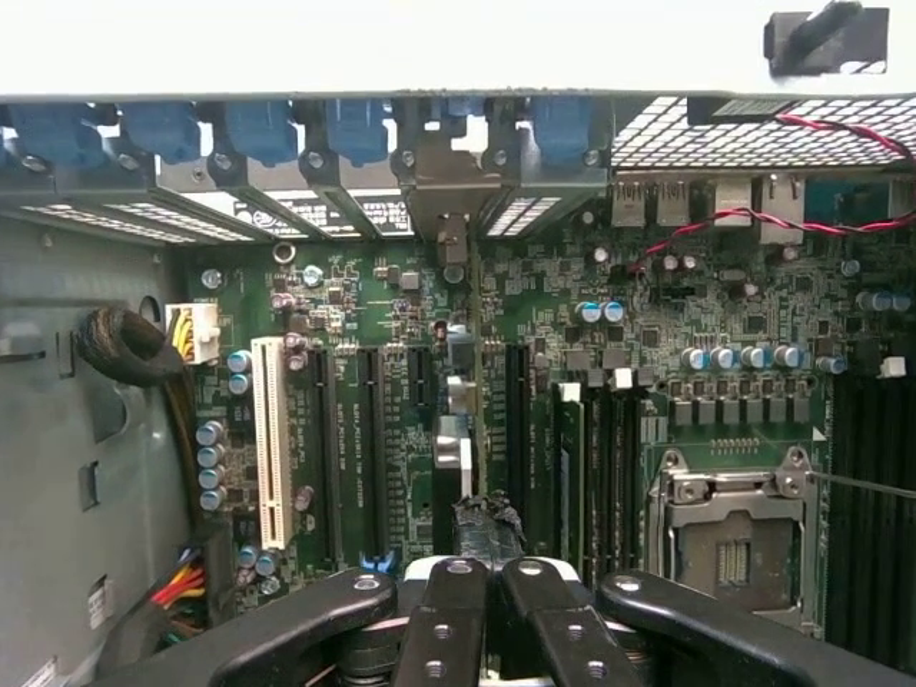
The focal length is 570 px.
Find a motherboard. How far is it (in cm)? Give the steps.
Pixel: (640, 397)
Edge pixels: (198, 394), (831, 421)
Size in the image = √((831 - 198)² + (421 - 394)²) = 634 px
True size ≈ 27.4 cm
Distance = focal length × true size / size in the image = 570 × 27.4 / 634 = 24.6 cm
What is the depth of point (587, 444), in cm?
23.7
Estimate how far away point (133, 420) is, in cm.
19.4
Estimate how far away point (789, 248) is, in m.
0.227
